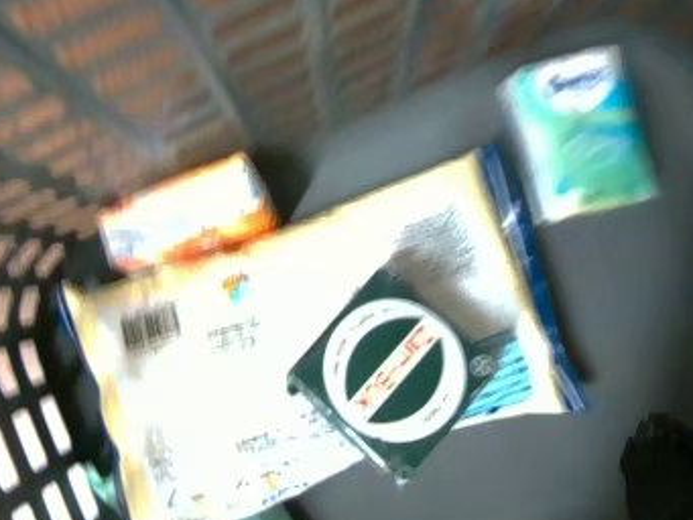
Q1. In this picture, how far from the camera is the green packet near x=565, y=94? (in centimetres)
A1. 30.9 cm

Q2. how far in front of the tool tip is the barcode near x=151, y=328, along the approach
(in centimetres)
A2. 17.0 cm

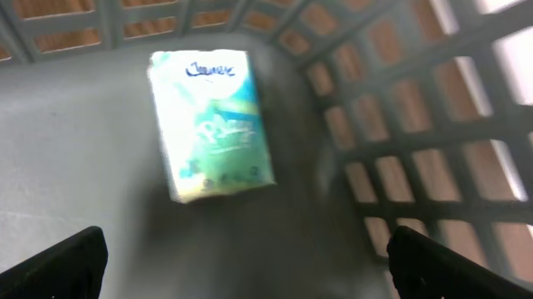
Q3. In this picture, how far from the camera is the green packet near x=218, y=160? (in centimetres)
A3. 14.6 cm

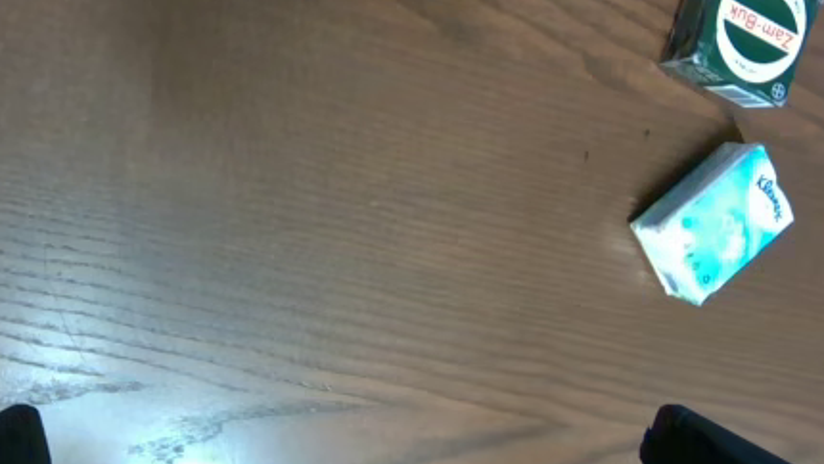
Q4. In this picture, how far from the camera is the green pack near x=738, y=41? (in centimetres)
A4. 30.8 cm

